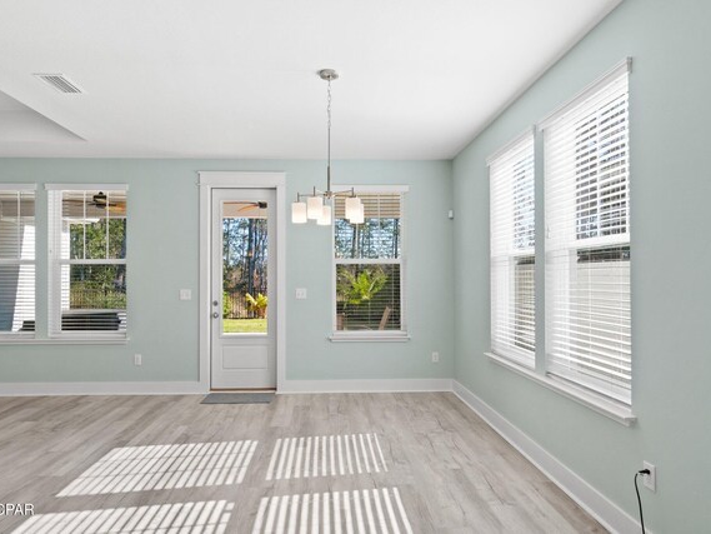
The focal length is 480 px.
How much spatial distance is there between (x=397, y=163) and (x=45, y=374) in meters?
4.61

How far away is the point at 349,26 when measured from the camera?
262cm

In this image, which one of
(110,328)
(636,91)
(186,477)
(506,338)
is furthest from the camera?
(110,328)

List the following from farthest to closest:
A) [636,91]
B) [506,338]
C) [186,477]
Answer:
1. [506,338]
2. [186,477]
3. [636,91]

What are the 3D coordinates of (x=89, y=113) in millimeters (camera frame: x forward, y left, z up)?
(3914, 2213, 1277)

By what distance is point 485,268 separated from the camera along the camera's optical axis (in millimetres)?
4517

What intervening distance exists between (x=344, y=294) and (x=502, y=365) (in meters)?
2.11

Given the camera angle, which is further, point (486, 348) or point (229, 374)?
point (229, 374)

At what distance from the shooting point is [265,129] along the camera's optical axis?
14.4 feet

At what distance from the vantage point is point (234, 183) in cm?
539

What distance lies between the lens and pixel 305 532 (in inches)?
96.3

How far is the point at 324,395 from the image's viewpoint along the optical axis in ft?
17.2

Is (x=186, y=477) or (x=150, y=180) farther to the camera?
(x=150, y=180)

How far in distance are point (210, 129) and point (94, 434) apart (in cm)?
282

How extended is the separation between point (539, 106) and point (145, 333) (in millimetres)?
4505

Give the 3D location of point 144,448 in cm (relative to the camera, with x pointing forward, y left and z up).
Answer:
(359, 161, -138)

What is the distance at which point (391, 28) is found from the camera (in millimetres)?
2641

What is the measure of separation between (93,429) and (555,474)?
12.0 ft

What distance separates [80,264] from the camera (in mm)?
5325

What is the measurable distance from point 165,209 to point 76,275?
1.25m

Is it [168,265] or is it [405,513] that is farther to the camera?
[168,265]

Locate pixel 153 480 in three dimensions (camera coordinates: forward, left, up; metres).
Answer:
(3.02, 1.29, -1.37)

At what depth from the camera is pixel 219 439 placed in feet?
12.5
